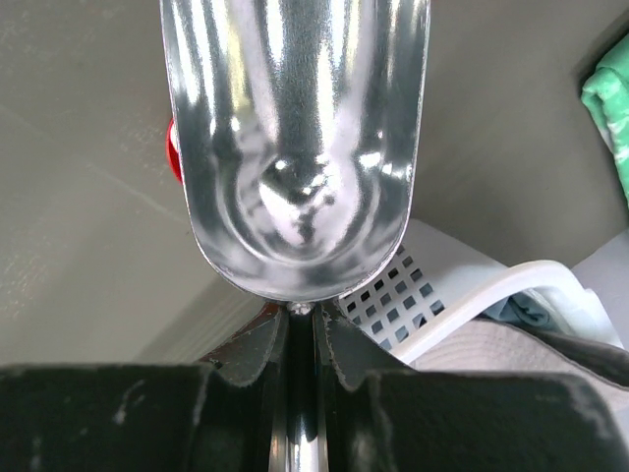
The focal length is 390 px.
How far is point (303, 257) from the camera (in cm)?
11.0
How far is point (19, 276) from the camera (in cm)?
20.5
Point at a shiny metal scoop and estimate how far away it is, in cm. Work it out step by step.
Location: (296, 93)
Opposite edges: (181, 150), (416, 150)
Apparent size = 416 - 181 = 235 px
True size: about 6.4 cm
Distance from the camera = focal length * true size / apparent size = 390 * 6.4 / 235 = 10.6 cm
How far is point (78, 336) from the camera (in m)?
0.241
